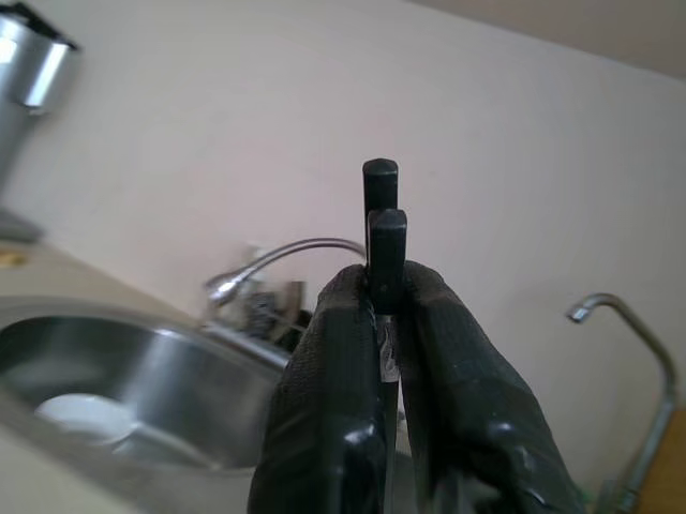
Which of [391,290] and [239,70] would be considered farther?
[239,70]

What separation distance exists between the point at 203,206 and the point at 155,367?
0.320m

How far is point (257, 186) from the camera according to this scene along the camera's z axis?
0.842 m

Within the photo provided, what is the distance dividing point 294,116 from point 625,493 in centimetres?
82.0

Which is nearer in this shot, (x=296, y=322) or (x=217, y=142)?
(x=296, y=322)

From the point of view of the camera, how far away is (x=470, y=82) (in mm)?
841

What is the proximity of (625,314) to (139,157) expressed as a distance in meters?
0.896

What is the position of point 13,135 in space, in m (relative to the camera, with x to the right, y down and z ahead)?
(-0.661, -0.227, 0.864)

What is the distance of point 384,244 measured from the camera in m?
0.082

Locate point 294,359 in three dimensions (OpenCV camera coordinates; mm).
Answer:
(-8, 18, 71)

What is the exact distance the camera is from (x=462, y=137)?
825 mm

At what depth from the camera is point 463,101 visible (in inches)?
32.94

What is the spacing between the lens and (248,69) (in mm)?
876

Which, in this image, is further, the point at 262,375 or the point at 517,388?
the point at 262,375

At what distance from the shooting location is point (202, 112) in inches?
34.43

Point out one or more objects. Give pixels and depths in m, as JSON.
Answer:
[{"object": "thin black-handled utensil", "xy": [383, 197], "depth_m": 0.095}]

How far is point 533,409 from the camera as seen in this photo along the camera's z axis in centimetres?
6.2

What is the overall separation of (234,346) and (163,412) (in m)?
0.147
